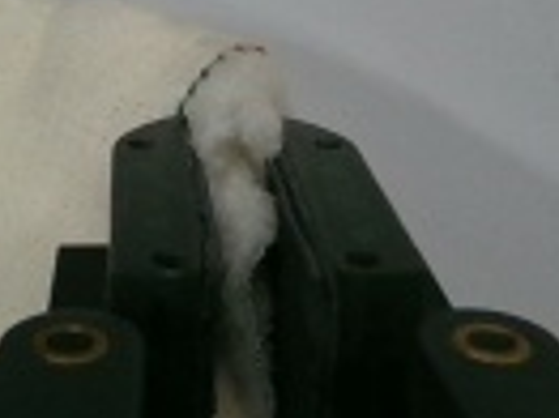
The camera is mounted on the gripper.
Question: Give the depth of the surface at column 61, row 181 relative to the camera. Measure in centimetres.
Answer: 10.0

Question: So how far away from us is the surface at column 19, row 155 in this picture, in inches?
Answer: 4.0

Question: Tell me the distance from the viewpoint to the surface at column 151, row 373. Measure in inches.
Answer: 3.0

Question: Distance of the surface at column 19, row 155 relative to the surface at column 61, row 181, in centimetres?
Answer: 0.7

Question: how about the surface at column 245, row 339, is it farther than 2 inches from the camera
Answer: Yes

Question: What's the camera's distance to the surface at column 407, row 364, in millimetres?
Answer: 73

